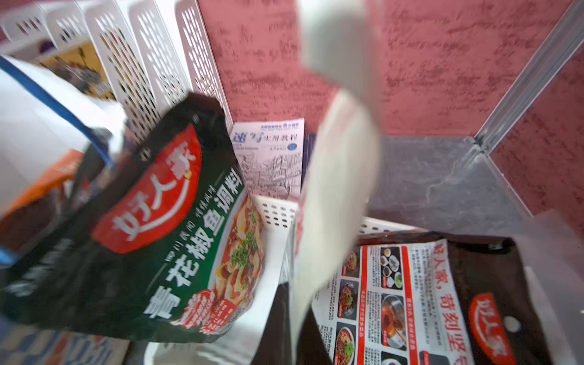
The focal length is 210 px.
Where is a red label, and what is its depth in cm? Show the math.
Location: (153, 208)
Opposite edges: (139, 179), (183, 218)
Apparent size = sqrt((183 - 139)^2 + (218 - 179)^2) = 59 px
Actual size: about 4.7 cm
Depth = focal length * actual size / apparent size = 210 * 4.7 / 59 = 16.7 cm
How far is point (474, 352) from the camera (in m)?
0.163
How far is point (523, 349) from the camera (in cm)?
14.3
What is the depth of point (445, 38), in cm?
37.8
